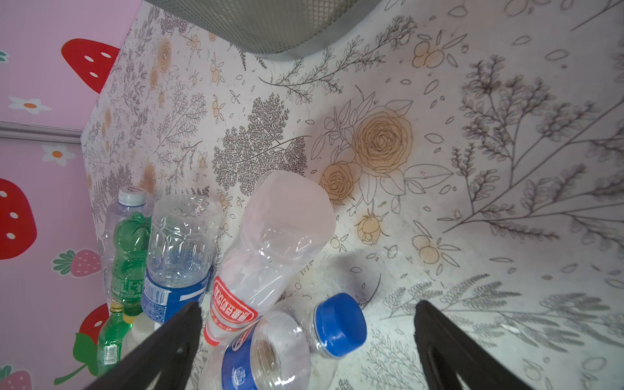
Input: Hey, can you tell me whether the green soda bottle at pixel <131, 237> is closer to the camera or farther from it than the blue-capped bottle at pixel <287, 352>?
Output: farther
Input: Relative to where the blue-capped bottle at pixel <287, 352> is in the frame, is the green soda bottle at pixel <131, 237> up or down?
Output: up
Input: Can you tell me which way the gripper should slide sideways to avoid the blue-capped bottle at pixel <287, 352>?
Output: right
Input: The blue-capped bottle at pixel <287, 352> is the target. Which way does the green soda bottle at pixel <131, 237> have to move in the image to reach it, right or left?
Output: right
